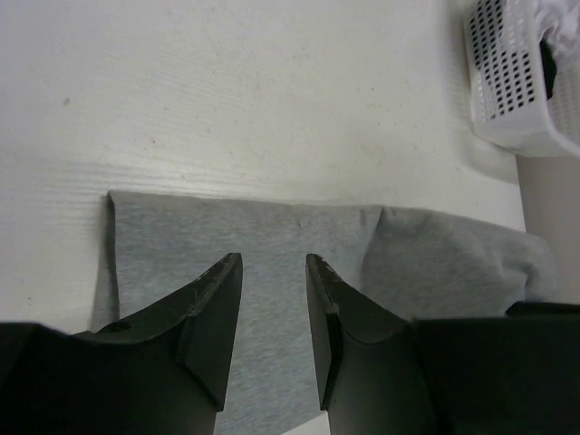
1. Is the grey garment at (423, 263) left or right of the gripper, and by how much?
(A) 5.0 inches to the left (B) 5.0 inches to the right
B
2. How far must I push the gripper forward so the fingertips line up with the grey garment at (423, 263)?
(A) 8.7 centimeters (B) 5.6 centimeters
A
